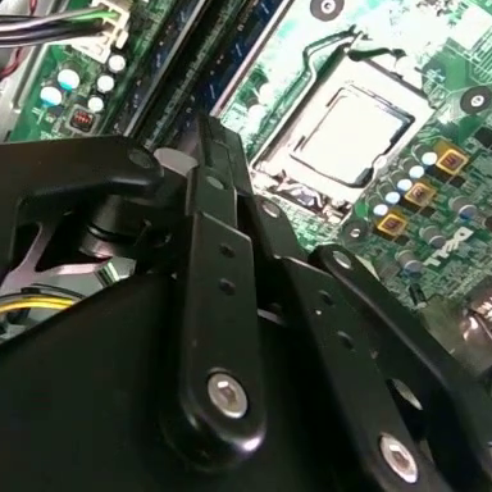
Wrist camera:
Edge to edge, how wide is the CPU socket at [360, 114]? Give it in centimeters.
About 5.5 cm across.
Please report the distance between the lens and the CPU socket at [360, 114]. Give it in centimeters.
Maybe 19.5 cm.
